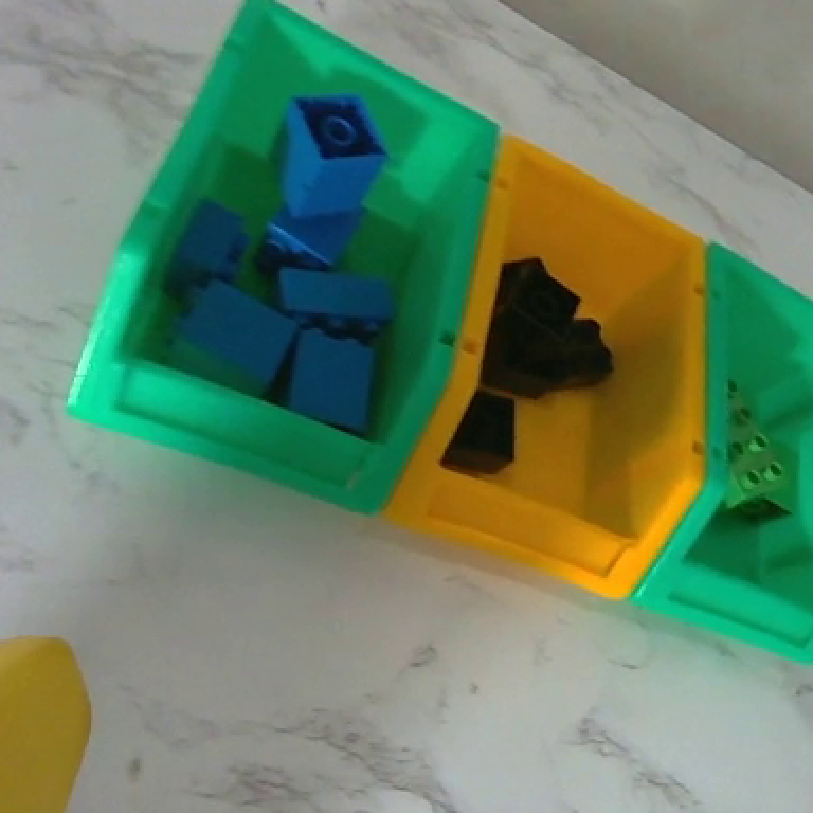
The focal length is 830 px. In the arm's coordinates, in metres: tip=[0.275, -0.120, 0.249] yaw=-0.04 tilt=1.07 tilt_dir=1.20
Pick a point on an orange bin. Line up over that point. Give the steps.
Orange bin: at (602, 483)
Going straight down, the gripper lands at: (144, 780)
Offset right in the image ≈ 0.183 m
Offset up in the image ≈ 0.143 m
Image right, in the arm's axes = (cos(yaw), sin(yaw)) = (cos(-0.04), sin(-0.04)) = (0.999, -0.040)
Image up, in the arm's axes = (-sin(yaw), cos(yaw)) = (0.040, 0.999)
Move = offset right × image right + offset up × image up = 0.183 × (0.999, -0.040) + 0.143 × (0.040, 0.999) = (0.189, 0.136) m
Goal = tip + move = (0.275, -0.120) + (0.189, 0.136) = (0.464, 0.016) m
Length of the move = √(0.189² + 0.136²) = 0.233 m
Lined up to begin with (within 0.02 m)? 0.233 ≥ 0.02, so no
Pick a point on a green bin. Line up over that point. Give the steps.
Green bin: at (426, 200)
Going straight down, the gripper lands at: (144, 780)
Offset right in the image ≈ 0.076 m
Offset up in the image ≈ 0.267 m
Image right, in the arm's axes = (cos(yaw), sin(yaw)) = (cos(-0.04), sin(-0.04)) = (0.999, -0.040)
Image up, in the arm's axes = (-sin(yaw), cos(yaw)) = (0.040, 0.999)
Move = offset right × image right + offset up × image up = 0.076 × (0.999, -0.040) + 0.267 × (0.040, 0.999) = (0.087, 0.264) m
Goal = tip + move = (0.275, -0.120) + (0.087, 0.264) = (0.362, 0.144) m
Length of the move = √(0.087² + 0.264²) = 0.278 m
Lined up to begin with (within 0.02 m)? 0.278 ≥ 0.02, so no
